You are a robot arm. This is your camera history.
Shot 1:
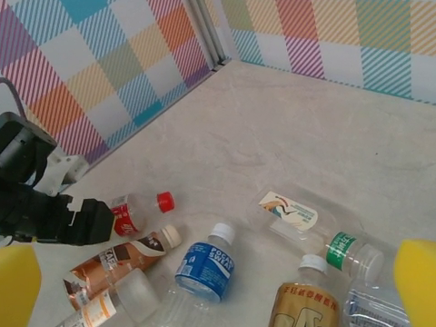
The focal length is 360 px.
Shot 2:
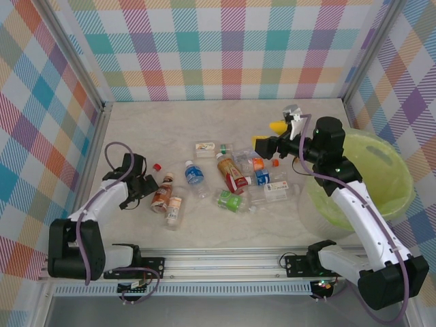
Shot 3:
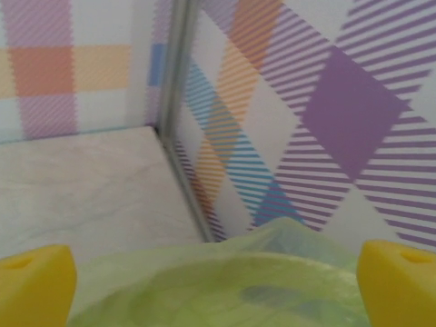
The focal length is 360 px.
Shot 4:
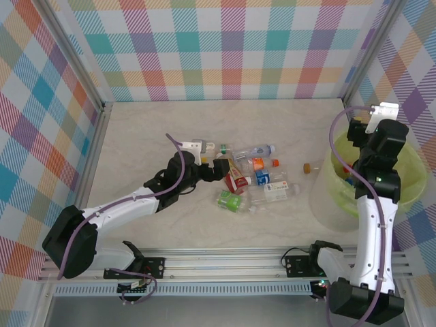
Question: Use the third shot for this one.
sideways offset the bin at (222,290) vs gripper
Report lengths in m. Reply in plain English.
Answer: Just about 0.006 metres right.

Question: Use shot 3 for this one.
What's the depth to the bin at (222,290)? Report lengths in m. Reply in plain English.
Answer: Estimated at 0.192 metres.

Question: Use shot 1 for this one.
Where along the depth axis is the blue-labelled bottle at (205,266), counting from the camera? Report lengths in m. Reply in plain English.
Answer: The camera is 0.416 metres from the blue-labelled bottle at (205,266).

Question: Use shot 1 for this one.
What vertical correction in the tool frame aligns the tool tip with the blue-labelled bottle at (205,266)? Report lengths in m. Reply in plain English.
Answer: The blue-labelled bottle at (205,266) is 0.258 metres down.

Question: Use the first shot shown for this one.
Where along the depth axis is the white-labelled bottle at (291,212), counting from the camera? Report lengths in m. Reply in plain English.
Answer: 0.435 metres or so.

